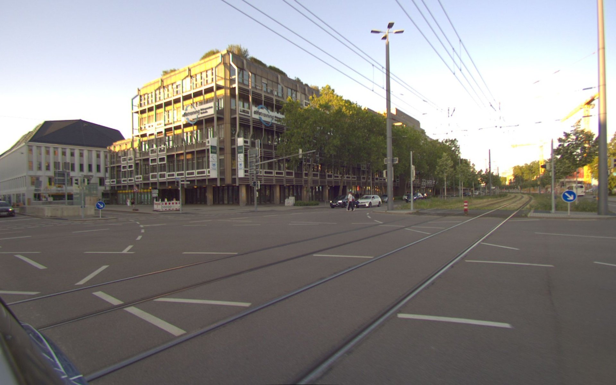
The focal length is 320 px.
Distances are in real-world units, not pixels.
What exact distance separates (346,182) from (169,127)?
118ft

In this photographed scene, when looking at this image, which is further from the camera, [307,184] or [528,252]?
[307,184]

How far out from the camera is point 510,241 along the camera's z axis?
9.67 metres

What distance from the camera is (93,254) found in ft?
28.4

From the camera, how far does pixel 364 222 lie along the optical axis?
17107mm

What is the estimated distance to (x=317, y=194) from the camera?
69.7 metres

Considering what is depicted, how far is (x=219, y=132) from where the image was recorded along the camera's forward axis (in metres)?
44.2

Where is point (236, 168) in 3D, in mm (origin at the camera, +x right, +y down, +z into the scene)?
(-10779, -3663, 51877)

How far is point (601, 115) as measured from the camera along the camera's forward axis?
18.6 m

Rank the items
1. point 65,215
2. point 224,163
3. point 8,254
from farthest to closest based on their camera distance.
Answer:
point 224,163 > point 65,215 > point 8,254

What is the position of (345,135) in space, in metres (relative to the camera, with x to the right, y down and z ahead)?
(6.34, -8.13, 48.24)

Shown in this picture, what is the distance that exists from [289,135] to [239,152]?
23.4 feet

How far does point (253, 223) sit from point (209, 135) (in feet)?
109

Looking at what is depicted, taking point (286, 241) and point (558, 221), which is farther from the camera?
point (558, 221)

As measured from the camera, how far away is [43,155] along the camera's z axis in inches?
2710

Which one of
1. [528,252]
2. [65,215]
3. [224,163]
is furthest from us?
[224,163]

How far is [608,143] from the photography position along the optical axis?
60.5 ft

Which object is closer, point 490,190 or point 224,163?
point 224,163

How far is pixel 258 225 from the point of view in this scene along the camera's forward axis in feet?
54.8

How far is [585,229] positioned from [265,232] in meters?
12.9

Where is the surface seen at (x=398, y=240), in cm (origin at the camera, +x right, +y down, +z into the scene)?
(303, 151, 1014)

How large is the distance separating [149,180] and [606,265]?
5628cm

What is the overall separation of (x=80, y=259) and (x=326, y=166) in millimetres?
44707
